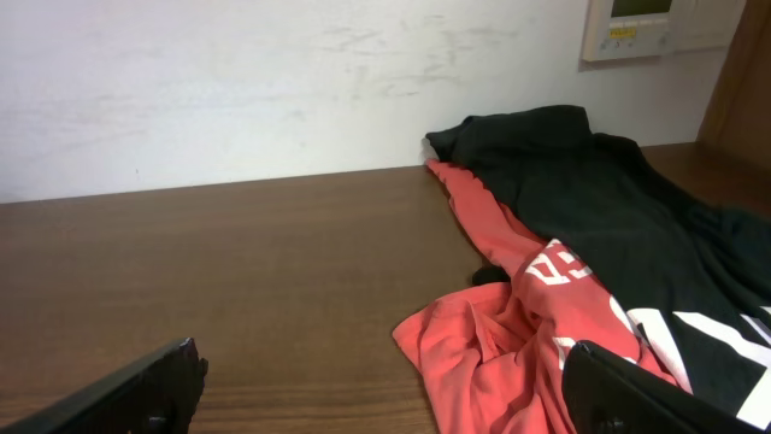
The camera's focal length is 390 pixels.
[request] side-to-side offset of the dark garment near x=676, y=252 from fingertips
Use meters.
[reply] Right 0.238 m.
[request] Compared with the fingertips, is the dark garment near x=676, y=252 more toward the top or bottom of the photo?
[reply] Top.
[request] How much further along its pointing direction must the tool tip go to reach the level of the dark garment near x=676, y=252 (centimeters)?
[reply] Approximately 20.5 cm.
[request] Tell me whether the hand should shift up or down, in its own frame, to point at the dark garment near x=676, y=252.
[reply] Down.
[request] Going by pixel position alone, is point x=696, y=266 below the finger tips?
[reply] No.
